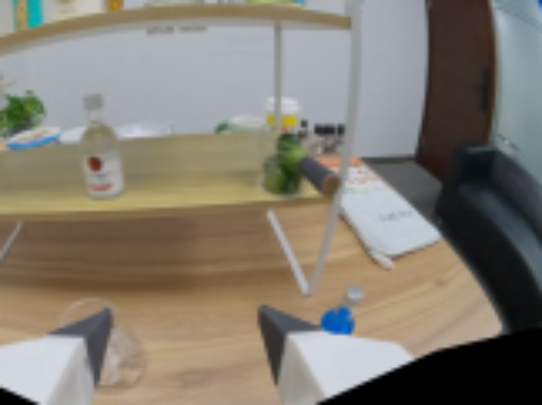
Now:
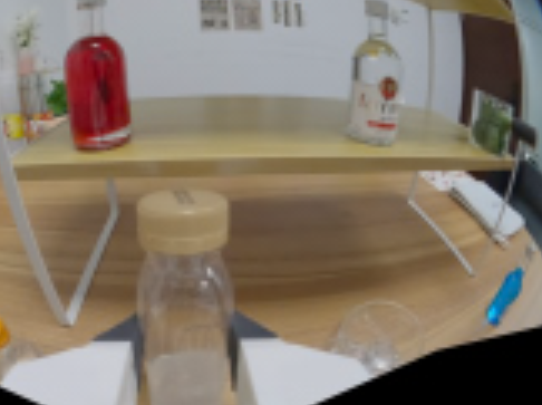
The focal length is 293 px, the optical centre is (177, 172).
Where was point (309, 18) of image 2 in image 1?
hidden
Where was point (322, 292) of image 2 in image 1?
[130, 290]
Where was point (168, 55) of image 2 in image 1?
[117, 61]
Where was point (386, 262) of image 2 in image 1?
[201, 272]
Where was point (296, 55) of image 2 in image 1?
[241, 53]
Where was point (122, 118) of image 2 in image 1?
out of view
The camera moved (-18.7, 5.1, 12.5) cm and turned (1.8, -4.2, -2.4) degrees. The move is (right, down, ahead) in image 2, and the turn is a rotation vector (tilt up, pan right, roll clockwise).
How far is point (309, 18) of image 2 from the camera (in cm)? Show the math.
Match in image 1: hidden, so can't triangulate
Depth by eye ≈ 165.6 cm
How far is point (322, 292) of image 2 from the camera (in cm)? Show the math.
Match in image 1: (130, 290)
Lens distortion: too large to triangulate
Depth by eye ≈ 24.6 cm
